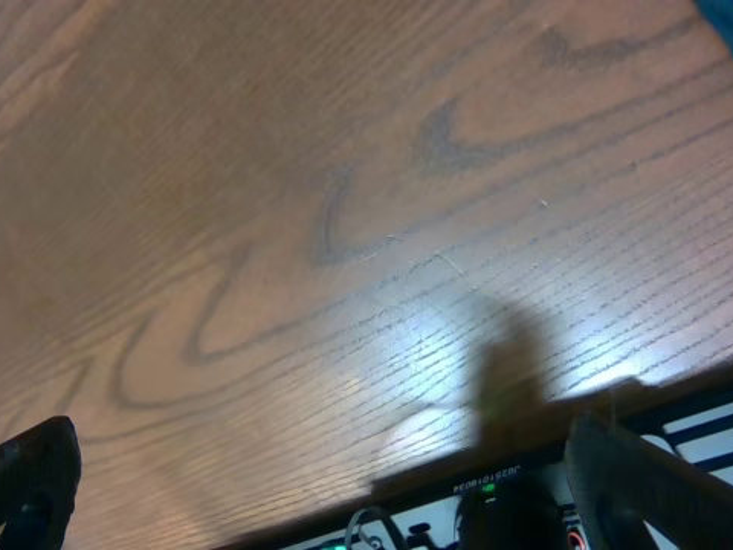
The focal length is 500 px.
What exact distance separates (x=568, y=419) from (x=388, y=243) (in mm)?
152

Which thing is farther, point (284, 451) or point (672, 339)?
point (284, 451)

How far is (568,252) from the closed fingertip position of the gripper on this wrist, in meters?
0.230

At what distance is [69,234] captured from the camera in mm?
374

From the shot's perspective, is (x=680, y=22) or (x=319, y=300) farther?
(x=319, y=300)

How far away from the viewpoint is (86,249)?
0.374 m

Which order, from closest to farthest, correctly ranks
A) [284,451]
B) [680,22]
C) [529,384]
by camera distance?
[680,22], [529,384], [284,451]

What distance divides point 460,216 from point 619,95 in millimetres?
97

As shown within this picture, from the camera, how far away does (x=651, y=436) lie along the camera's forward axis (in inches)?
10.72

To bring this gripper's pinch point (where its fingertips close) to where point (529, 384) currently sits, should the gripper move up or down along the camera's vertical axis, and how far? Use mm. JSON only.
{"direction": "down", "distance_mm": 32}

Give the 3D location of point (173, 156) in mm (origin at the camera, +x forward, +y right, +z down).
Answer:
(331, -134, -82)

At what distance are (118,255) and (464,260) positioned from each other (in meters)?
0.259

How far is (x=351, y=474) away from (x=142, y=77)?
1.041ft

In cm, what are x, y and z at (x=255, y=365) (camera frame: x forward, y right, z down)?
(36.0, -8.2, 6.7)

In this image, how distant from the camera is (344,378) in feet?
1.128

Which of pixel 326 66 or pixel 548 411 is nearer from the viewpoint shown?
pixel 326 66

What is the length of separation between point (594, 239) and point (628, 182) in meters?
0.033

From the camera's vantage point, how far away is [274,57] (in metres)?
0.295

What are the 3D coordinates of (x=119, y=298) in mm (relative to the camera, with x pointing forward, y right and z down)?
(378, -197, 19)

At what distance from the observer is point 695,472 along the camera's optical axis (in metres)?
0.073

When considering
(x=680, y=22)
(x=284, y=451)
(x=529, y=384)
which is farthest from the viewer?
(x=284, y=451)

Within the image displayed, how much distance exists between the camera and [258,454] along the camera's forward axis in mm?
383

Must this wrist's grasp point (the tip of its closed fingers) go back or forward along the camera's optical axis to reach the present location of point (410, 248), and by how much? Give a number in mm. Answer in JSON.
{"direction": "forward", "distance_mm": 212}

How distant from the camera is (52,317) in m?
0.404

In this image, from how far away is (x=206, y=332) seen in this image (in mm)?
364

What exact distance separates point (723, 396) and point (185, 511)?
402 mm

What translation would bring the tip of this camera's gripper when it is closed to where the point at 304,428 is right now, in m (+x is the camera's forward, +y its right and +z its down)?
(0.270, -0.037, 0.079)
